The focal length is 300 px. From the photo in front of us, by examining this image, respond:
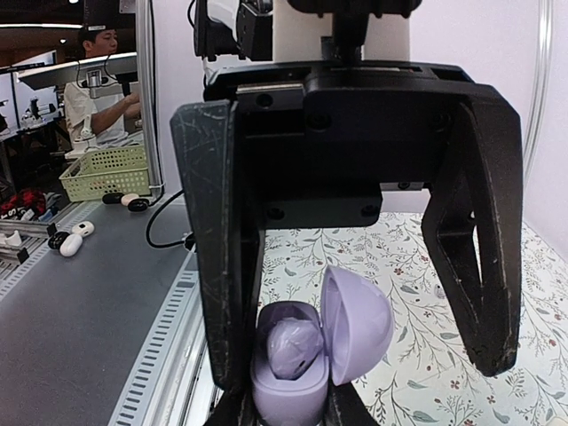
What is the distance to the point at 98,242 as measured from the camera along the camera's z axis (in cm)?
55.9

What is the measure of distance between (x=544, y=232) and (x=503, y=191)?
831 millimetres

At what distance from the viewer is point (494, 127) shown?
7.1cm

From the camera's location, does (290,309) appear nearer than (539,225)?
Yes

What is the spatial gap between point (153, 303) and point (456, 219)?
0.438m

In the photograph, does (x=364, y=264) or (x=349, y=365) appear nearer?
(x=349, y=365)

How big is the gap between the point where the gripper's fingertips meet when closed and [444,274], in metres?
0.063

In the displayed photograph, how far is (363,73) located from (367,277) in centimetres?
44.5

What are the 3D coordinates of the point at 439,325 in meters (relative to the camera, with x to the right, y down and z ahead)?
(0.227, 0.167, 0.383)

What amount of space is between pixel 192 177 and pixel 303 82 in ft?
0.169

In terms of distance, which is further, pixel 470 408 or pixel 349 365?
pixel 470 408

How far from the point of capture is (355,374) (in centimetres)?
6.4

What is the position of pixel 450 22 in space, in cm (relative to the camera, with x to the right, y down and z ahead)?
(39.0, -44.5, 54.4)

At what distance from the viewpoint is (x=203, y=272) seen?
0.219ft

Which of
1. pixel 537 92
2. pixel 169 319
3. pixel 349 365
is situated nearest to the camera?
pixel 349 365

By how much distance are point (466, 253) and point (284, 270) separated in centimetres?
42.5

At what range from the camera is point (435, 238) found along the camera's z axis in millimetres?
107

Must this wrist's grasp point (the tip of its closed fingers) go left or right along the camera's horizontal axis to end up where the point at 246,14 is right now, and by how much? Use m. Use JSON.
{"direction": "left", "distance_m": 0.030}

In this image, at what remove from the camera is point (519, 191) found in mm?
65

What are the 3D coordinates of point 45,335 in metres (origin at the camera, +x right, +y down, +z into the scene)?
(-0.360, 0.186, 0.329)

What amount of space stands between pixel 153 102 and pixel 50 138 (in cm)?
330.0

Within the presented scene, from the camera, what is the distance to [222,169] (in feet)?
0.245

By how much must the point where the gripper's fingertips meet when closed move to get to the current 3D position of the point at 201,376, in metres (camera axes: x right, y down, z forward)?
(-0.100, 0.144, 0.220)

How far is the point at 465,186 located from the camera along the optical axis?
87 mm

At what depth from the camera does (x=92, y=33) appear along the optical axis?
2.051ft

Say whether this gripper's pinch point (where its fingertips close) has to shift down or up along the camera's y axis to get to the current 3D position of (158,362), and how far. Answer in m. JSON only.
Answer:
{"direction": "down", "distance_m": 0.137}

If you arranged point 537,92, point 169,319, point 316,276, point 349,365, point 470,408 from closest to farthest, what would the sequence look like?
point 349,365, point 470,408, point 169,319, point 316,276, point 537,92
